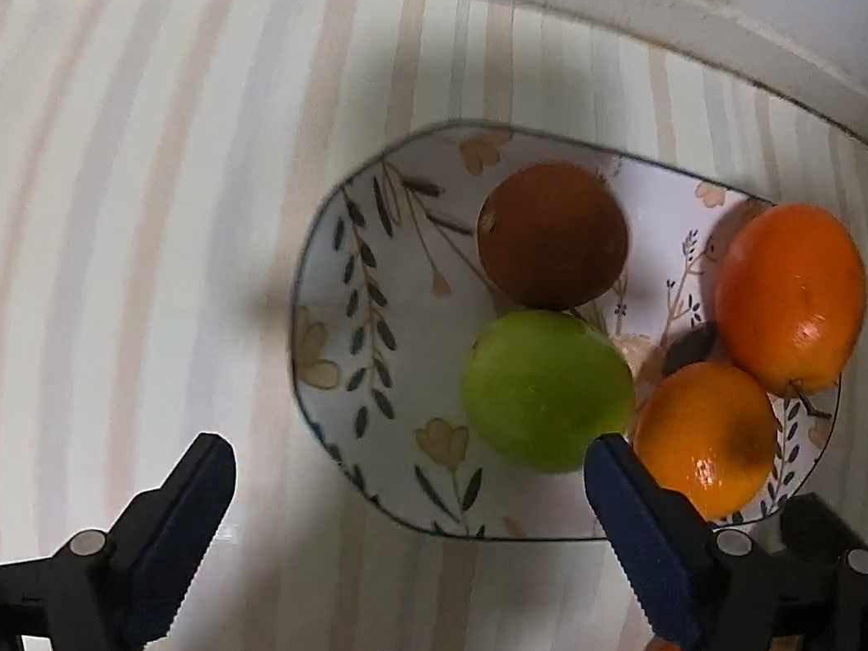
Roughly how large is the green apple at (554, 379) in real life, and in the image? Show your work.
Actual size ≈ 4.8 cm
Edge pixels: (508, 456), (587, 325)
Size in pixels = sqrt((587 - 508)^2 + (456 - 325)^2) = 153 px
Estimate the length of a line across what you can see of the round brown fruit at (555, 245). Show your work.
Actual size ≈ 4.9 cm
Edge pixels: (518, 171), (584, 303)
Size in pixels = sqrt((584 - 518)^2 + (303 - 171)^2) = 148 px
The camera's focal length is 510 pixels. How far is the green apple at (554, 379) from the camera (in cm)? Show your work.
Distance = focal length * actual size / size in pixels = 510 * 4.8 / 153 = 16.0 cm
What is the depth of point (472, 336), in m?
0.196
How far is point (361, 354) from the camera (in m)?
0.186
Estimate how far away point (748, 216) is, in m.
0.204
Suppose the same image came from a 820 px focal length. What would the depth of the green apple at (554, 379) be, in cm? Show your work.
Distance = focal length * actual size / size in pixels = 820 * 4.8 / 153 = 25.7 cm
